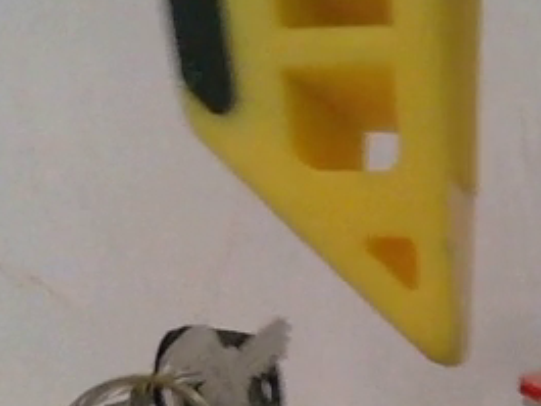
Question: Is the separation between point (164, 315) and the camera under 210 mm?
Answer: No

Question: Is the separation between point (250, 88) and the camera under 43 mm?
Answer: No

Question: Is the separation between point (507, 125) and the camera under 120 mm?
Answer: No

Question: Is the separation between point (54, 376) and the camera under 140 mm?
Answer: No

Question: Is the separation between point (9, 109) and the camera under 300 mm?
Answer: No

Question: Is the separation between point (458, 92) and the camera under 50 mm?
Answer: No

